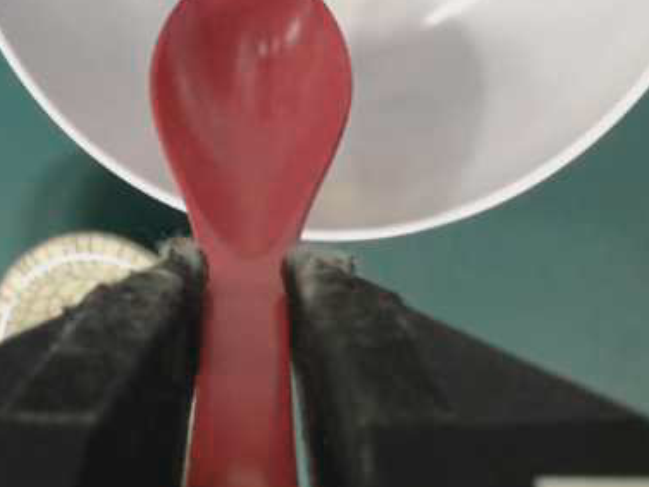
Let me know the depth of the spoon at 248,141. (in centimeters) Tell me briefly. Answer: 16.6cm from the camera.
The bowl at 579,107 from point 111,303, distance in centimeters? Tell me briefly. Answer: roughly 11.9cm
What distance is point 102,219 from the camera at in centimeters? Tell me briefly. Answer: Point 102,219 sits about 30.9cm away.
From where the camera stands, is the bowl at 579,107 or point 83,229 closer? Tell me briefly. Answer: The bowl at 579,107 is closest.
I want to know how far point 111,303 is from the camera. (in centimeters) Tell me briefly. Answer: Point 111,303 sits about 12.1cm away.
Work out how much farther point 443,154 lies from the camera than point 200,327 does. (in centimeters) Tell me briefly. Answer: It's 8.7cm farther away.
